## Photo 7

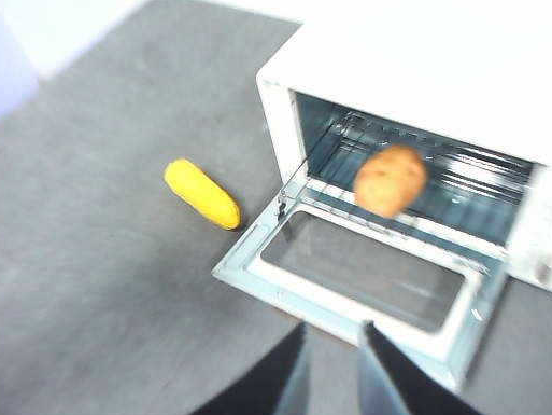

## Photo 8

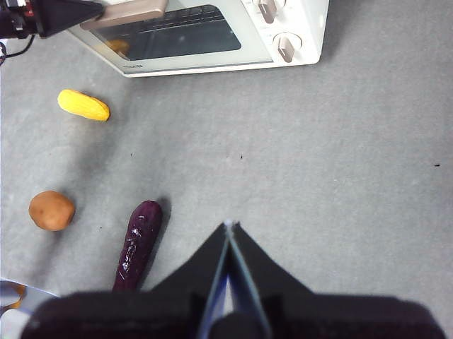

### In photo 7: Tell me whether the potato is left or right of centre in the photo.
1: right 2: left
1

